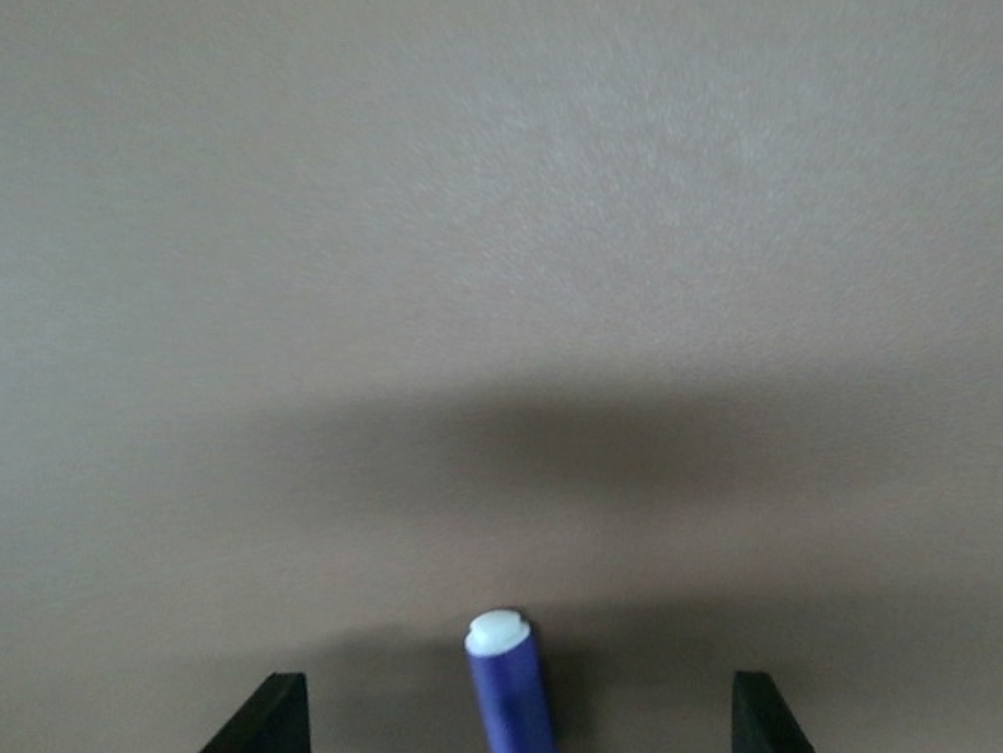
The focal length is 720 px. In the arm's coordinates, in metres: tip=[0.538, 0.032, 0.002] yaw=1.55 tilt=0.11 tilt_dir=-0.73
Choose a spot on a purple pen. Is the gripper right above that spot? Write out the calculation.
Purple pen: at (519, 729)
Where the gripper would land: (521, 688)
Offset right in the picture ≈ -0.001 m
Offset up in the picture ≈ -0.011 m
Picture right, in the arm's axes = (cos(yaw), sin(yaw)) = (cos(1.55), sin(1.55)) = (0.021, 1.000)
Picture up, in the arm's axes = (-sin(yaw), cos(yaw)) = (-1.000, 0.021)
Move = offset right * picture right + offset up * picture up = -0.001 * (0.021, 1.000) + (-0.011) * (-1.000, 0.021) = (0.011, -0.001) m
Goal = tip + move = (0.538, 0.032) + (0.011, -0.001) = (0.549, 0.031) m
Length of the move = sqrt(0.011^2 + (-0.001)^2) = 0.011 m
Lined up (within 0.02 m)? 0.011 < 0.02, so yes
